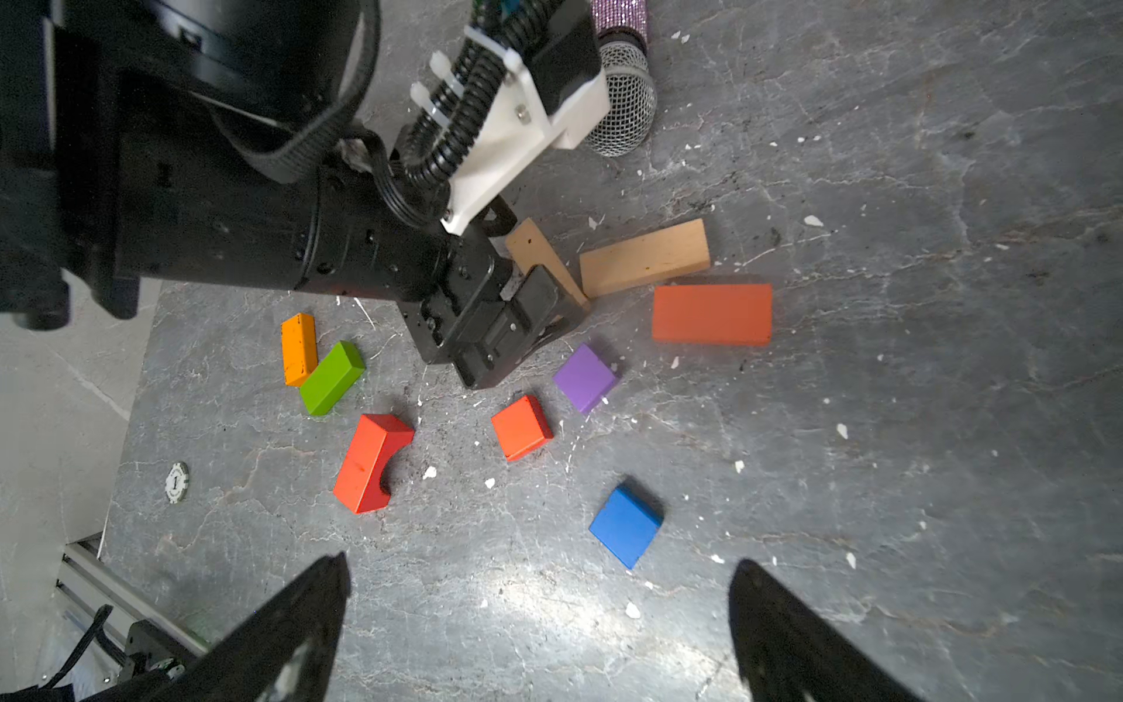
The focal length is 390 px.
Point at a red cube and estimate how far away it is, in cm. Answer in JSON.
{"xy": [521, 427], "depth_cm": 25.2}
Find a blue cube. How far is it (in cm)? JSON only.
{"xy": [626, 525], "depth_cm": 21.6}
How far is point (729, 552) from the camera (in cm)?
20.8
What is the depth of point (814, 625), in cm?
7.1
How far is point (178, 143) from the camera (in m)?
0.106
